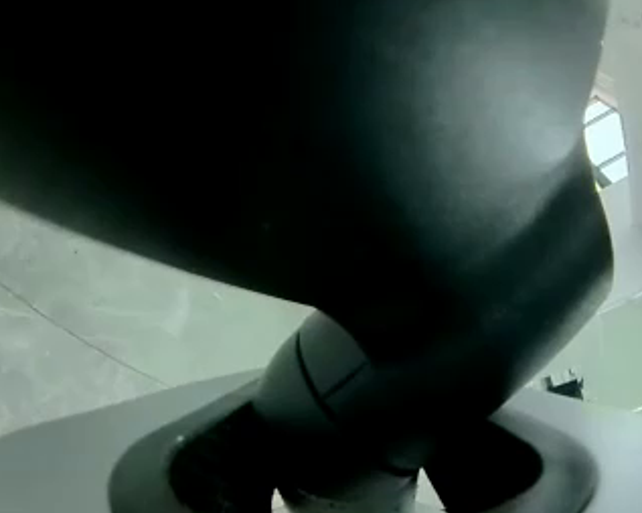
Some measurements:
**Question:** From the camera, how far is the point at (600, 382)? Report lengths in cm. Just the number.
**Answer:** 357.4

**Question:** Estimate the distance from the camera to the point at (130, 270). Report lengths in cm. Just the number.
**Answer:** 42.0

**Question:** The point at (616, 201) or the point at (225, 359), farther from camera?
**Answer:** point at (616, 201)

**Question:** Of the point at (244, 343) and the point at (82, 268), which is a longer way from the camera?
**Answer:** point at (244, 343)

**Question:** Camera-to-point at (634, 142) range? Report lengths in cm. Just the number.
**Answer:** 288.6

